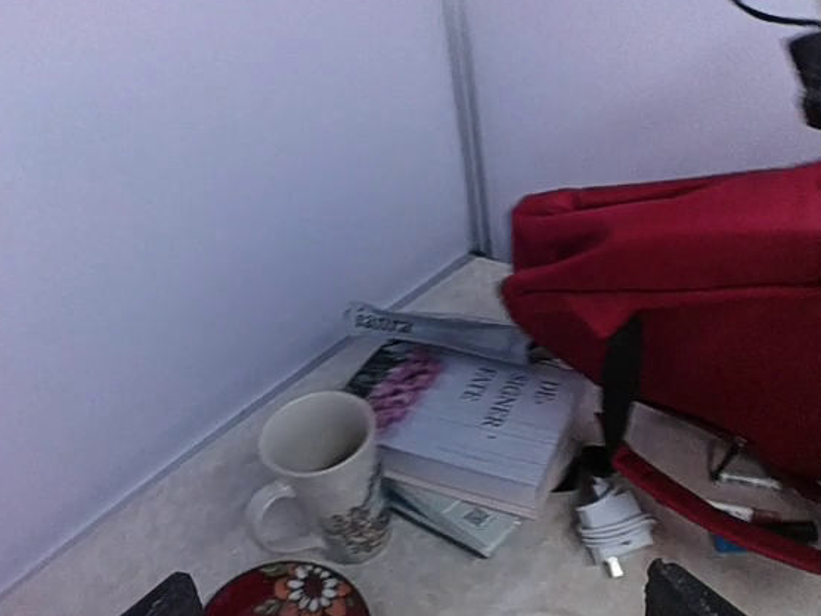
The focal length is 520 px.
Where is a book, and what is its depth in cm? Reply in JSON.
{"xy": [473, 427], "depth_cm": 44.6}
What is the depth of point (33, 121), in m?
0.366
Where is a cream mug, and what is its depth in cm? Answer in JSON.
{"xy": [319, 440], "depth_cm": 43.3}
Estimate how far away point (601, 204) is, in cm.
29.8
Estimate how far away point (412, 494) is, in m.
0.453
